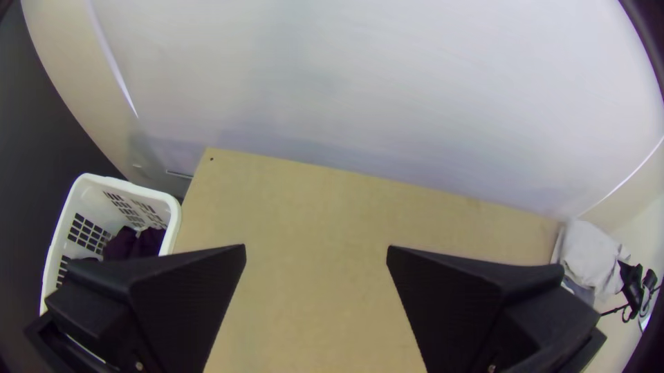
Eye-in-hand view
What depth does the camera see the spot at pixel (293, 289) at (m)?
=> 0.350 m from the camera.
Camera-to-spot at pixel (306, 189) range (m)?
=> Looks like 0.435 m.
Estimate the camera's range to the spot at pixel (149, 116). Answer in m.
=> I'd say 0.592 m.
Depth of the spot at pixel (354, 192) from the viewer (m)?
=> The camera is 0.441 m from the spot at pixel (354, 192).
Measure the spot at pixel (149, 116) to the spot at pixel (293, 289), straight line. Answer in m.
=> Straight line: 0.668 m.
how far the spot at pixel (354, 192) from the spot at pixel (330, 262)
Answer in m.
=> About 0.139 m, straight-line.
Distance of the spot at pixel (376, 257) relative to the spot at pixel (306, 189) (m)?
=> Just about 0.173 m.
